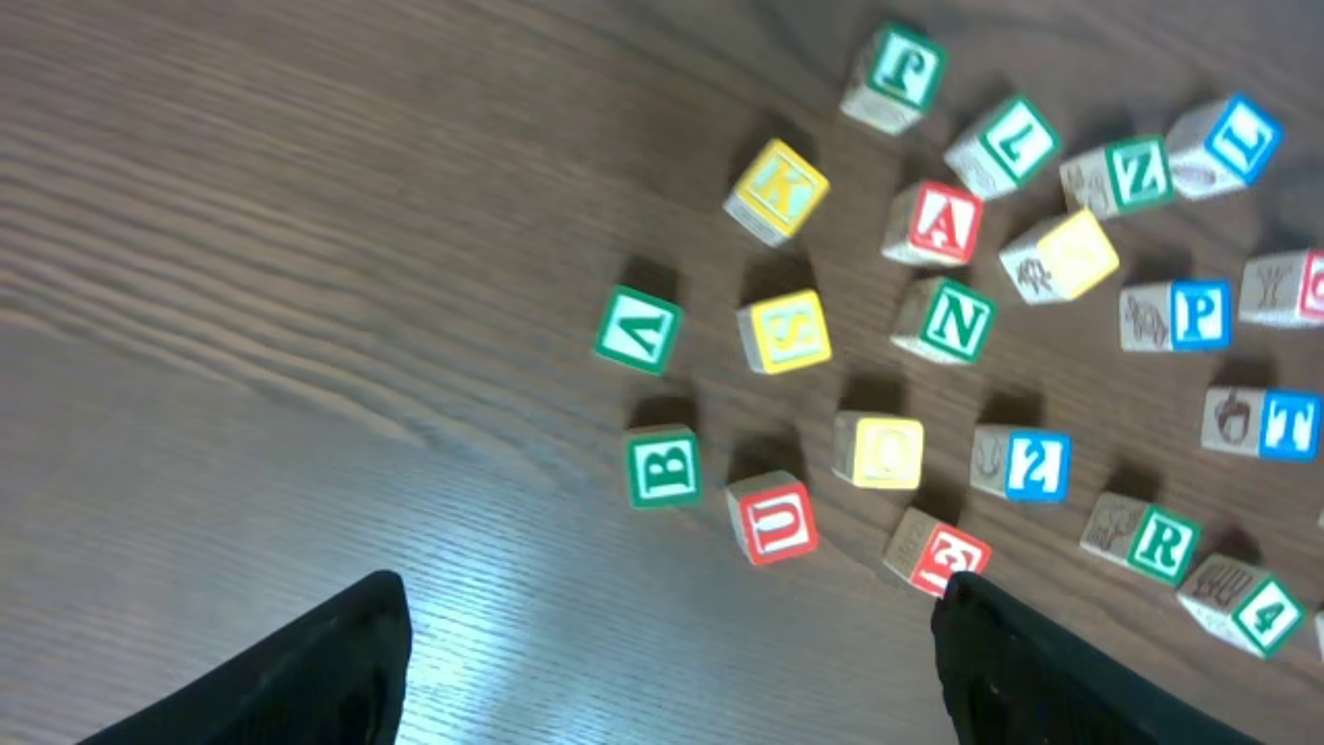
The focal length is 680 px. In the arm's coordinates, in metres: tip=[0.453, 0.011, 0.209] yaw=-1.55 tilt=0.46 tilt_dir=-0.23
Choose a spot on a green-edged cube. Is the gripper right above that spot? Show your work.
Green-edged cube: at (642, 319)
Where the gripper would land: (606, 442)
Offset right in the image ≈ 0.013 m
Offset up in the image ≈ 0.054 m
Image right, in the arm's axes = (cos(yaw), sin(yaw)) = (cos(-1.55), sin(-1.55)) = (0.021, -1.000)
Image up, in the arm's axes = (-sin(yaw), cos(yaw)) = (1.000, 0.021)
Move = offset right × image right + offset up × image up = 0.013 × (0.021, -1.000) + 0.054 × (1.000, 0.021) = (0.054, -0.012) m
Goal = tip + move = (0.453, 0.011) + (0.054, -0.012) = (0.507, -0.001) m
Distance to move = √(0.054² + (-0.012)²) = 0.055 m
Lined up (within 0.02 m)? 0.055 ≥ 0.02, so no
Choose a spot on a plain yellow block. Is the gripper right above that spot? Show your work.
Plain yellow block: at (1078, 255)
Where the gripper would land: (606, 442)
Offset right in the image ≈ 0.207 m
Offset up in the image ≈ 0.087 m
Image right, in the arm's axes = (cos(yaw), sin(yaw)) = (cos(-1.55), sin(-1.55)) = (0.021, -1.000)
Image up, in the arm's axes = (-sin(yaw), cos(yaw)) = (1.000, 0.021)
Move = offset right × image right + offset up × image up = 0.207 × (0.021, -1.000) + 0.087 × (1.000, 0.021) = (0.091, -0.205) m
Goal = tip + move = (0.453, 0.011) + (0.091, -0.205) = (0.544, -0.194) m
Distance to move = √(0.091² + (-0.205)²) = 0.224 m
Lined up (within 0.02 m)? 0.224 ≥ 0.02, so no
